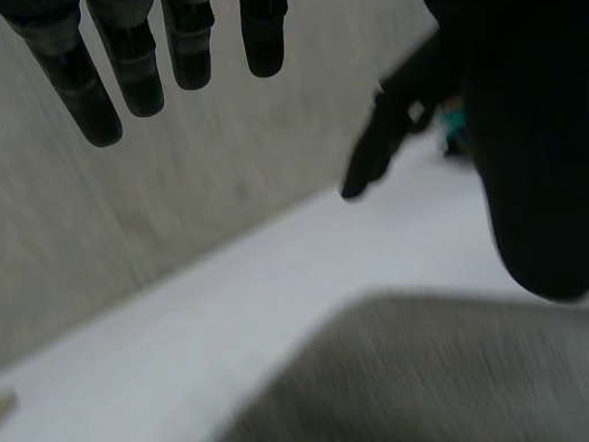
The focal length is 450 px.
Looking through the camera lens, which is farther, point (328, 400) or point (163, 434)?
point (163, 434)

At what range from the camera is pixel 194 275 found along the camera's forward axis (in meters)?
0.66

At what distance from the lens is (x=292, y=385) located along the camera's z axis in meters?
0.23

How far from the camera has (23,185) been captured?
0.60m

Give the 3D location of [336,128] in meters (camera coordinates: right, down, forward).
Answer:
(0.078, -0.174, 0.855)

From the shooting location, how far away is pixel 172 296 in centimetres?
60.0

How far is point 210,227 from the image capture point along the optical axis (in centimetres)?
73.7

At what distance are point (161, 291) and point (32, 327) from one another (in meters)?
0.18

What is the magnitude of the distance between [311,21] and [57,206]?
21.02 inches

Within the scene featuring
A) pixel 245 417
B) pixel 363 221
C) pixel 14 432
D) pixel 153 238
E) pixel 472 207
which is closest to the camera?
pixel 245 417

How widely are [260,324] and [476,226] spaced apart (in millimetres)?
228

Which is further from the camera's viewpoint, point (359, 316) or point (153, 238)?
point (153, 238)

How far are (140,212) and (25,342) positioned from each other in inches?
9.64

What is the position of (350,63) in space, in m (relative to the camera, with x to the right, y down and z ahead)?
(0.104, -0.297, 0.864)

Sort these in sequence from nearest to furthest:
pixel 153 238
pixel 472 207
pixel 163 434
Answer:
pixel 163 434 → pixel 472 207 → pixel 153 238

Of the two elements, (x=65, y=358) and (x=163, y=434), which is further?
(x=65, y=358)

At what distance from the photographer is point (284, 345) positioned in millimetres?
363

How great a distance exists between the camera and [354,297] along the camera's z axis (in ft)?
1.29

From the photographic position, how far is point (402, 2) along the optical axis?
92.1 cm

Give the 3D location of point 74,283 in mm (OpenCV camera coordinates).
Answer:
(-321, 91, 635)

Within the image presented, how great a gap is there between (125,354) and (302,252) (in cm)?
23.7

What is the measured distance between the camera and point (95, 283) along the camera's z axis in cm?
64.9

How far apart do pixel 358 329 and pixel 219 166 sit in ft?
1.77
